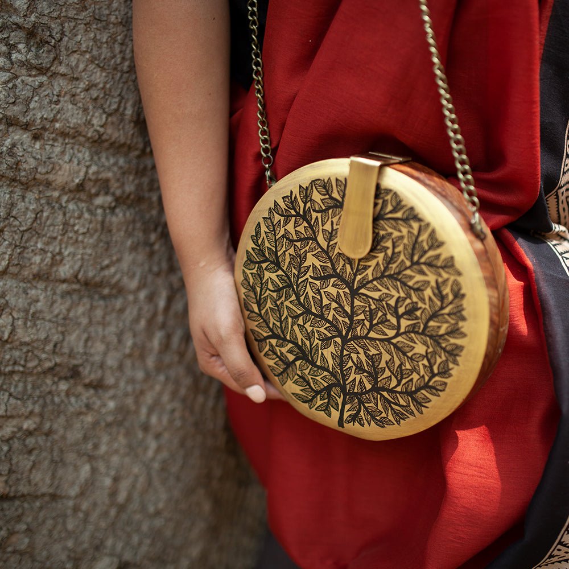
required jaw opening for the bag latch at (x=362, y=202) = 1.8 cm
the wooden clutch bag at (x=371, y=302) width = 18.4 cm
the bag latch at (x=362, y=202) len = 6.7 cm
